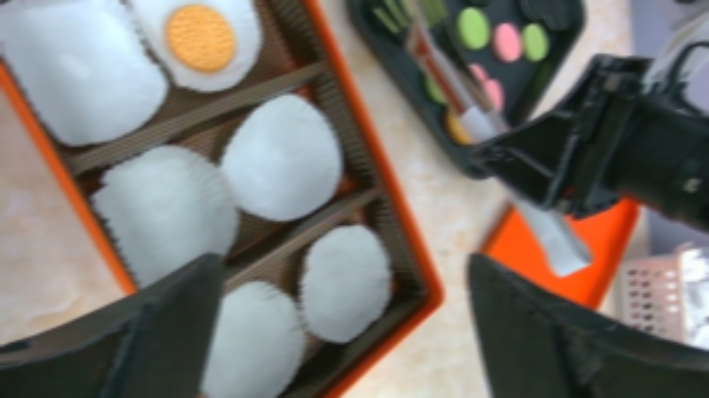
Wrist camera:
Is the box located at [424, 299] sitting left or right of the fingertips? That's right.
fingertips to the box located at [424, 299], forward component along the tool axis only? Something like 9.8 centimeters.
